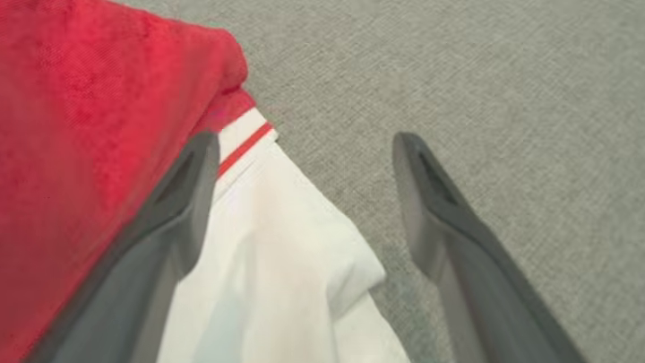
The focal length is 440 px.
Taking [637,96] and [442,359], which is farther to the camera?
[637,96]

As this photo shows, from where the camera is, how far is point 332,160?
0.642ft

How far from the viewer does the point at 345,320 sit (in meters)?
0.160

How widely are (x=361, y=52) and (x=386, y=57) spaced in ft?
0.046

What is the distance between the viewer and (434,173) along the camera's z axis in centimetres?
9.5

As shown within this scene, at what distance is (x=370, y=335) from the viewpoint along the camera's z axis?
157 millimetres

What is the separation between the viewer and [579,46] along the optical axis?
255 millimetres

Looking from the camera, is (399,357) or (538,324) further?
(399,357)

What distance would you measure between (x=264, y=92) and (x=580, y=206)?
0.151 meters

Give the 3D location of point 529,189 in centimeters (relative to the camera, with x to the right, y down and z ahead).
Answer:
(8.9, 0.3, 19.6)

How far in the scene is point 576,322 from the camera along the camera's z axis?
168 millimetres

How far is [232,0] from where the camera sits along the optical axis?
0.266 m

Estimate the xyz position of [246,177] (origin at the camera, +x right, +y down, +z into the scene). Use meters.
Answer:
(-0.032, -0.002, 0.186)

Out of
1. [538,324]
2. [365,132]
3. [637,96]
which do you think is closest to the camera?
[538,324]

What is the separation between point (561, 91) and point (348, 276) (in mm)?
157

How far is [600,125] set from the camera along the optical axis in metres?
0.221

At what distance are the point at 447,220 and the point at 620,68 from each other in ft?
0.745

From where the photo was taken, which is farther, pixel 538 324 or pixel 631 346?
pixel 631 346

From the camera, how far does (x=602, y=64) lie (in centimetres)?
24.7

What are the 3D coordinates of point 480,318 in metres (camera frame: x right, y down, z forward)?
(0.024, 0.021, 0.072)

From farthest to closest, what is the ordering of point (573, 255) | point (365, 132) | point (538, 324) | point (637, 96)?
1. point (637, 96)
2. point (365, 132)
3. point (573, 255)
4. point (538, 324)

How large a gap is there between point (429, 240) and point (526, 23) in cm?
22.9

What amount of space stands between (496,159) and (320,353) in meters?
0.116
